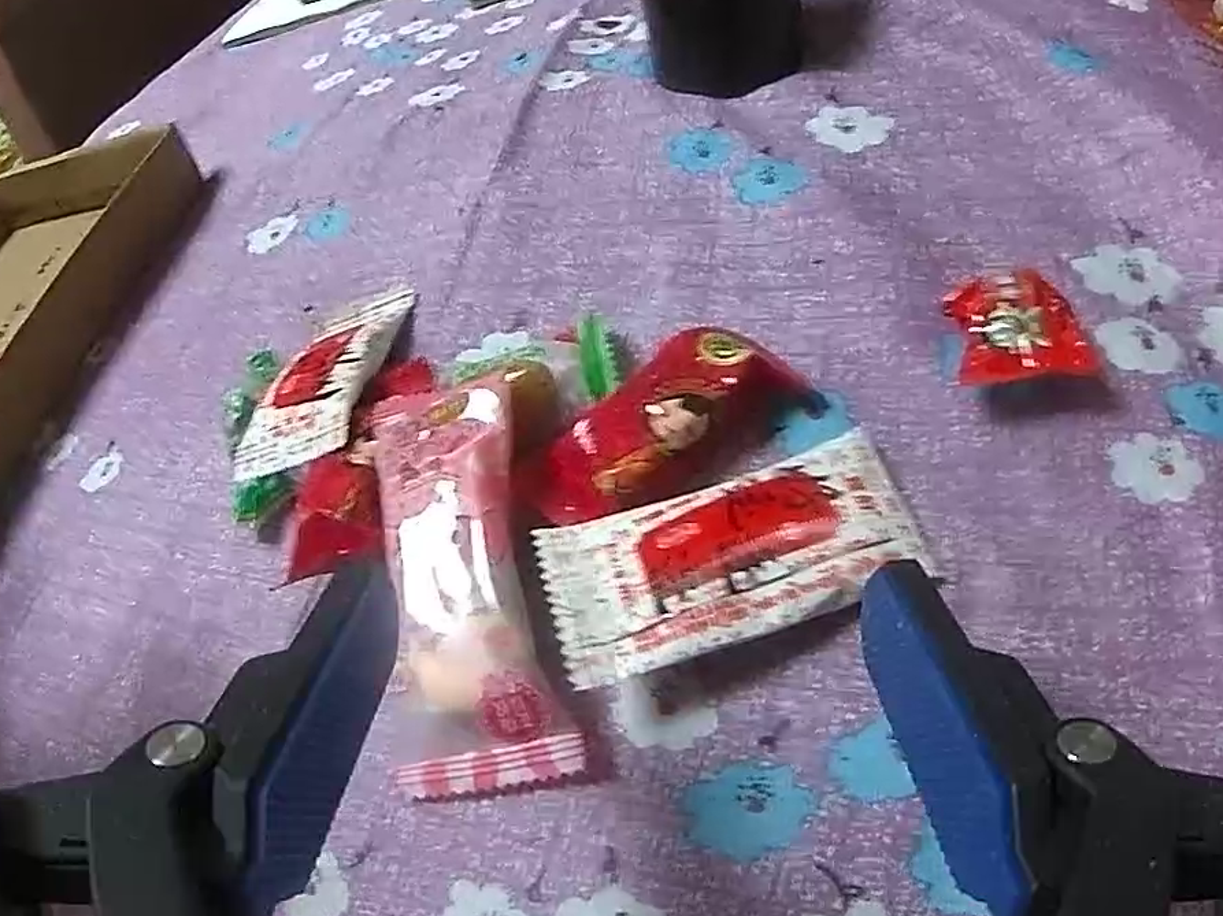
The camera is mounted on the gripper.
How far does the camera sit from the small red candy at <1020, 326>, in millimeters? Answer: 171 millimeters
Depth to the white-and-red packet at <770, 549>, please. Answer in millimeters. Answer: 152 millimeters
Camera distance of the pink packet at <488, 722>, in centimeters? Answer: 14.7 centimeters
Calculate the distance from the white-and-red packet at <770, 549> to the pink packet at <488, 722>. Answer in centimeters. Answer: 6.3 centimeters
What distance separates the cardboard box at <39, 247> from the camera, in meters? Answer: 0.398 meters
